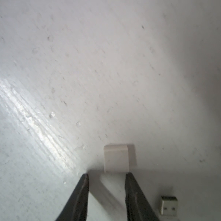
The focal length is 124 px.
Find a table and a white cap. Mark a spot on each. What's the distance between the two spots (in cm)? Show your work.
Table: pixel (27, 76), depth ≈ 8.5 cm
White cap: pixel (116, 158), depth ≈ 9.1 cm
Difference across the image ≈ 8.2 cm
Depth difference = 9.1 - 8.5 = 0.6 cm
Distance = √(difference across the image² + depth difference²) = √(8.2² + 0.6²) = 8.2 cm
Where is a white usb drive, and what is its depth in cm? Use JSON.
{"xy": [169, 205], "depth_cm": 9.4}
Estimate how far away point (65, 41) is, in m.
0.082
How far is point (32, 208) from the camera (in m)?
0.100
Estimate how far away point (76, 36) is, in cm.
8.1
